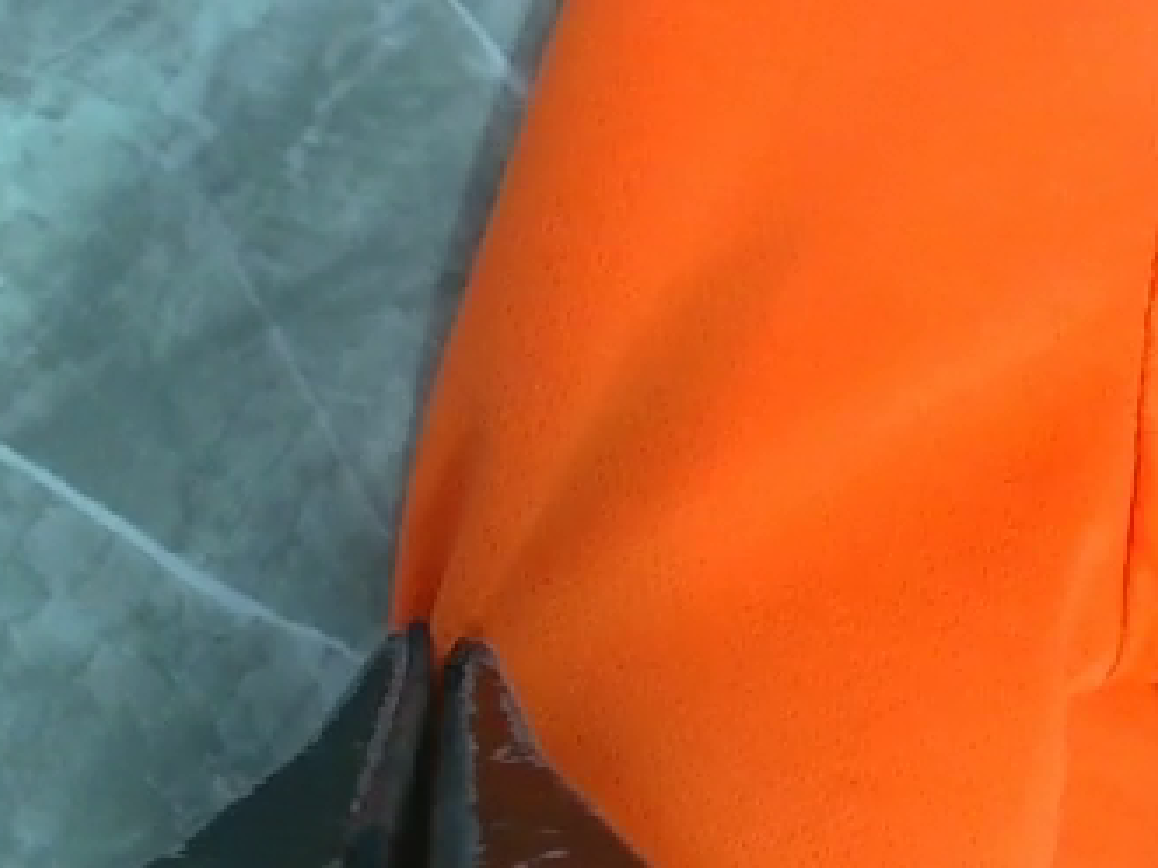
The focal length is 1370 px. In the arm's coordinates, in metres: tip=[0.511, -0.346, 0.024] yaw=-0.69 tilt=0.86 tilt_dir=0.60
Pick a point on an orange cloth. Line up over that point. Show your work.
Orange cloth: pixel (1016, 470)
Going straight down, the gripper lands at: (430, 661)
Offset right in the image ≈ 0.070 m
Offset up in the image ≈ 0.022 m
Image right, in the arm's axes = (cos(yaw), sin(yaw)) = (cos(-0.69), sin(-0.69)) = (0.771, -0.637)
Image up, in the arm's axes = (-sin(yaw), cos(yaw)) = (0.637, 0.771)
Move = offset right × image right + offset up × image up = 0.070 × (0.771, -0.637) + 0.022 × (0.637, 0.771) = (0.068, -0.028) m
Target = tip + move = (0.511, -0.346) + (0.068, -0.028) = (0.579, -0.374) m
Distance to move = √(0.068² + (-0.028)²) = 0.074 m
Lined up before moving (within 0.02 m)? 0.074 ≥ 0.02, so no
